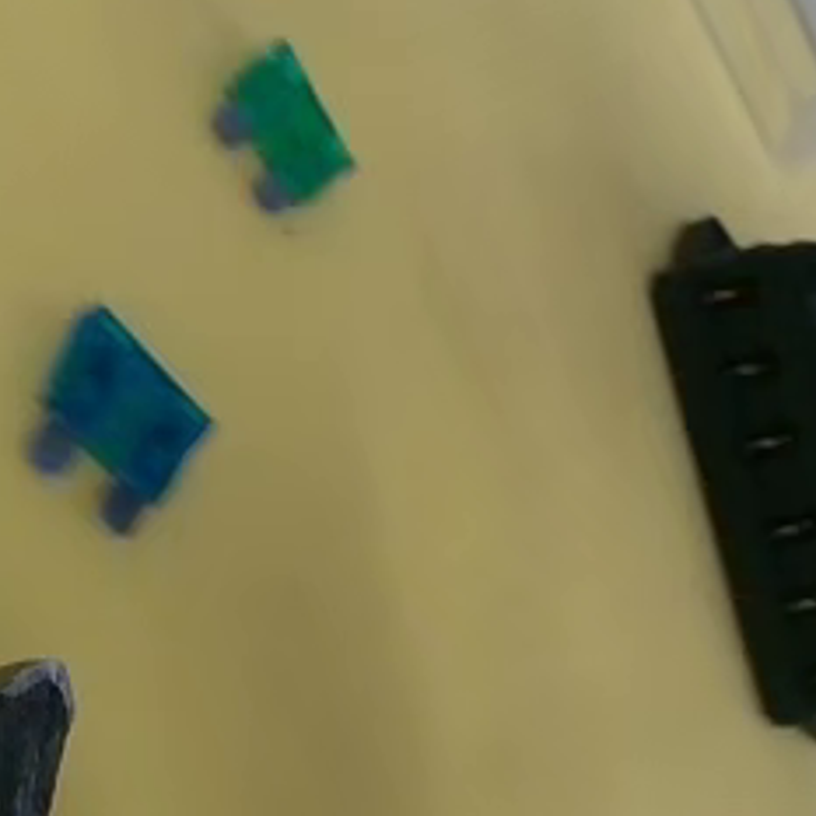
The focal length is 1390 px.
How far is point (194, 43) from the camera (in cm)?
17.3
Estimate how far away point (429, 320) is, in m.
0.202
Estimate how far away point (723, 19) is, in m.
0.317
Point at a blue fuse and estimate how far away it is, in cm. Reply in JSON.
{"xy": [113, 408], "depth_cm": 13.9}
